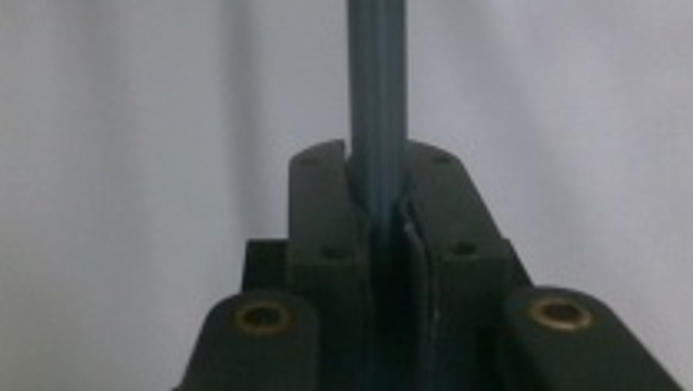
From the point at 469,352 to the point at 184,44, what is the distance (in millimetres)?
133

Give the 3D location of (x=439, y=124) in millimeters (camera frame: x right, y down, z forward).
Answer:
(22, -18, 177)

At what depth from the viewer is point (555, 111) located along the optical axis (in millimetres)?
179

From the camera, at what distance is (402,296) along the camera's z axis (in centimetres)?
8.8

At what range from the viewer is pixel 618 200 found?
0.17 m

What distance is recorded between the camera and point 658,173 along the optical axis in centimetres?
17.2

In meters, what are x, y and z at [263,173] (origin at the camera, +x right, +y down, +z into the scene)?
(-0.020, -0.005, 0.170)

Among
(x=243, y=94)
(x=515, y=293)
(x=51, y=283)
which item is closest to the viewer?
(x=515, y=293)

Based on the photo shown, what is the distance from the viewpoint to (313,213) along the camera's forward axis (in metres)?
0.09

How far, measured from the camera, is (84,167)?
17.0 centimetres

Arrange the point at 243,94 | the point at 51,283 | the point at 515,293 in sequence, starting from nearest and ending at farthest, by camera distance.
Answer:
the point at 515,293, the point at 51,283, the point at 243,94

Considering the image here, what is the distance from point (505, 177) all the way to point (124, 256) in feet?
0.29

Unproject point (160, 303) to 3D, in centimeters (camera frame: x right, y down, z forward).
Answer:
(-4.1, 2.4, 15.7)

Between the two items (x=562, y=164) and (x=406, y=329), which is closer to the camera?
(x=406, y=329)

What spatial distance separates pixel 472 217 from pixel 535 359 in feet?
0.07

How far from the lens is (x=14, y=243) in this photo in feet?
0.53

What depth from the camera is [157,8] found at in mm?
189

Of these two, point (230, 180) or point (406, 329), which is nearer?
point (406, 329)

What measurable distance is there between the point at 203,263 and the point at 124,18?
0.240 feet

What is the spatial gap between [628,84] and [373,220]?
0.396 feet

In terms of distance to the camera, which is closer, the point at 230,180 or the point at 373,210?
the point at 373,210

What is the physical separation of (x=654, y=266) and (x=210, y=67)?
0.12 m

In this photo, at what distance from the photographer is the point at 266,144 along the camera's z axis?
0.17 m
